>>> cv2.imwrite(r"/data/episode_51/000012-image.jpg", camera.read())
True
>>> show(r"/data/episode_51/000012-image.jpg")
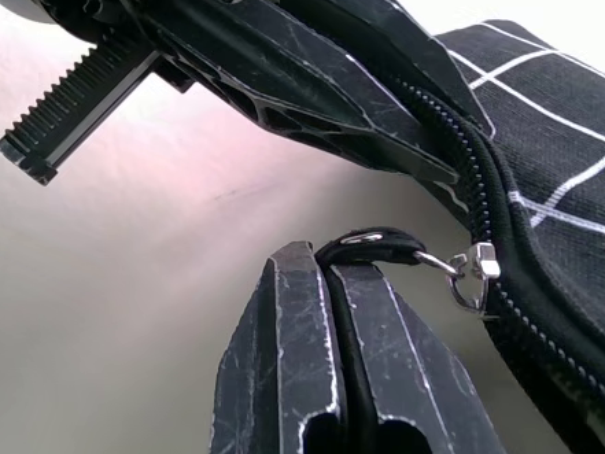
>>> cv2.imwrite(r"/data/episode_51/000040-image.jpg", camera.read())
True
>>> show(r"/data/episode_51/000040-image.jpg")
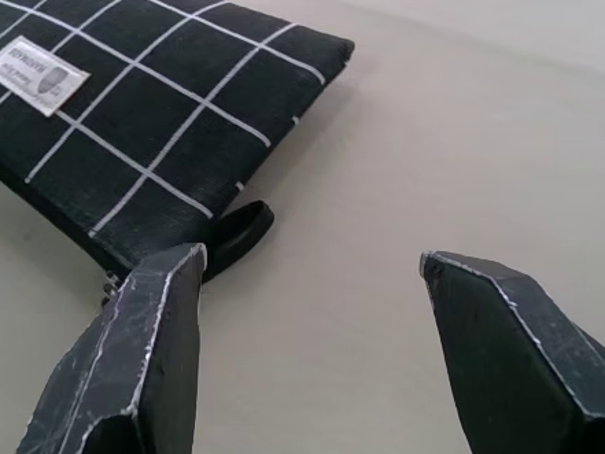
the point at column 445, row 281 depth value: 9.3 cm
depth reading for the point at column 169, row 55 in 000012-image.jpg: 11.6 cm
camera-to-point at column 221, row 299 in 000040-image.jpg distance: 19.9 cm
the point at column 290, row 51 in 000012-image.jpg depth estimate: 9.9 cm
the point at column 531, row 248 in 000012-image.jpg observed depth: 9.0 cm
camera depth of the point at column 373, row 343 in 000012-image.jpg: 6.8 cm
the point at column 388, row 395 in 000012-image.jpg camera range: 6.2 cm
